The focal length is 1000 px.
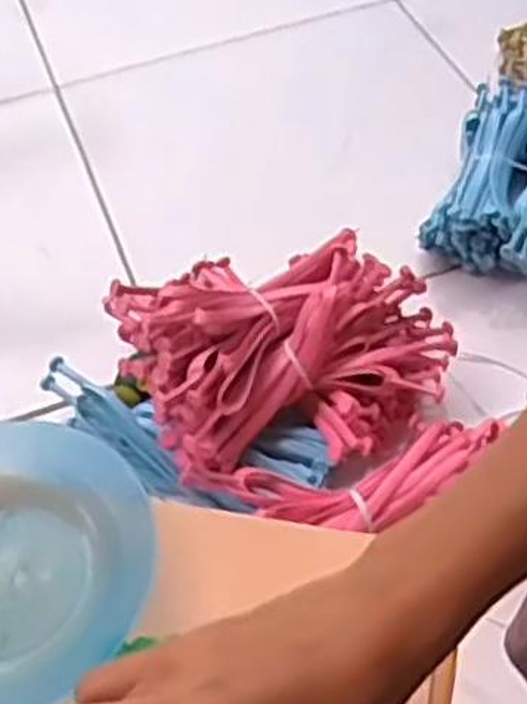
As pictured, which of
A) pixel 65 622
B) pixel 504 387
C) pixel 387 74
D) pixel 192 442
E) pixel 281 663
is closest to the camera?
pixel 281 663

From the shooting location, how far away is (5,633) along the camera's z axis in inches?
16.82

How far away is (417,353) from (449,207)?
14.1 cm

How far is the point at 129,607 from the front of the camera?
1.418ft

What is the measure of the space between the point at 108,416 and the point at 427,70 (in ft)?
1.764

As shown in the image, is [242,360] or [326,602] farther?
[242,360]

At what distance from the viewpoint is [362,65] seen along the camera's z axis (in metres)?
1.046

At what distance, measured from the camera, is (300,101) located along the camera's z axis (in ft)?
3.516

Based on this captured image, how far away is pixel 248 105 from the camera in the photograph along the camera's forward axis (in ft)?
3.514

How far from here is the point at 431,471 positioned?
0.686 m

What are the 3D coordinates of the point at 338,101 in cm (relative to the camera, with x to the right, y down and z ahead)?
(8.2, -27.3, 106.6)

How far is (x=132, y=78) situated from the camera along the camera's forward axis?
1043 mm

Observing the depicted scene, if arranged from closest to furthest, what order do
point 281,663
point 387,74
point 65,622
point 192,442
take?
point 281,663 → point 65,622 → point 192,442 → point 387,74

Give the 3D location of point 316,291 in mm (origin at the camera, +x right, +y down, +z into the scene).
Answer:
(39, -45, 732)

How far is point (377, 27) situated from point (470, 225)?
343 mm

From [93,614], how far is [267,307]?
330 mm

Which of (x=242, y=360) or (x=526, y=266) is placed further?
(x=526, y=266)

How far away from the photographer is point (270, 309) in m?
0.725

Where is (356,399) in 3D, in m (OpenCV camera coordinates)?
(0.066, 0.033, 0.716)

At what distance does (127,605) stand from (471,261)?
476mm

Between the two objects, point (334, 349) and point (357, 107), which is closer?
point (334, 349)

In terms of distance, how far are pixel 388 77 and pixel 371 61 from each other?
27 millimetres

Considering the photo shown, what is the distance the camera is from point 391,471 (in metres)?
0.685
